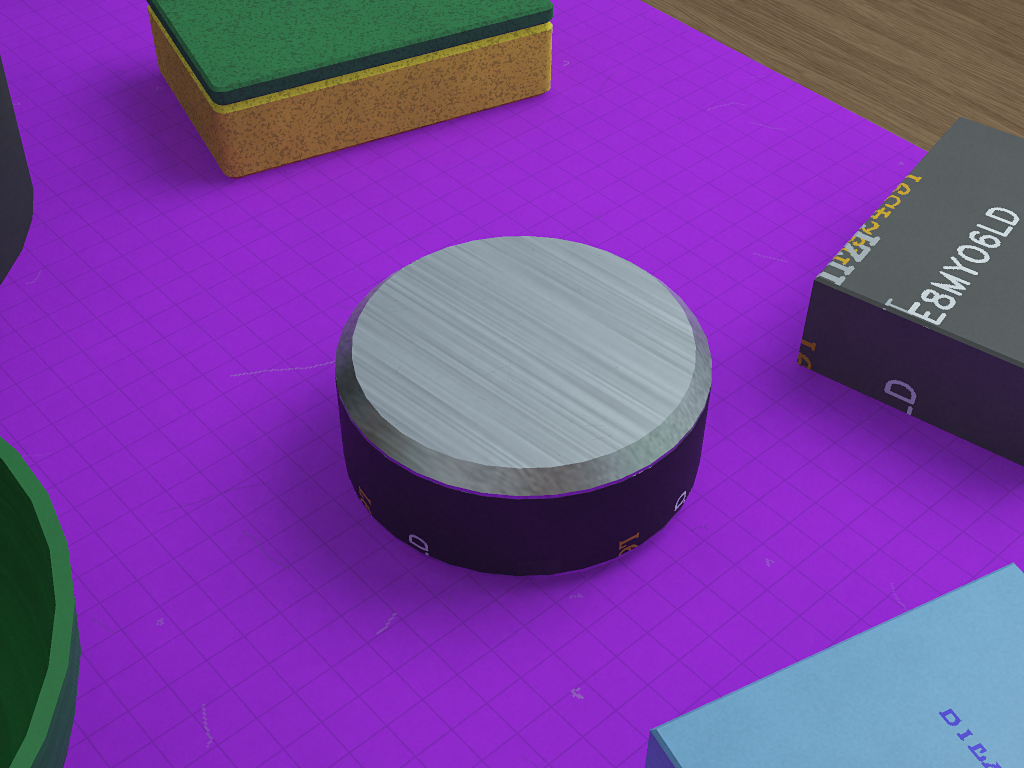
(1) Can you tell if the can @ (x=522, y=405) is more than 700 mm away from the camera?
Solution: no
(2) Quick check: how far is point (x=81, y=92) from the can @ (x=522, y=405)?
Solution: Best guess: 229 mm.
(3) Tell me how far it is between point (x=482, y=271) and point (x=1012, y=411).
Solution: 128 mm
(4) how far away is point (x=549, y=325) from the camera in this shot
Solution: Its depth is about 316 mm.
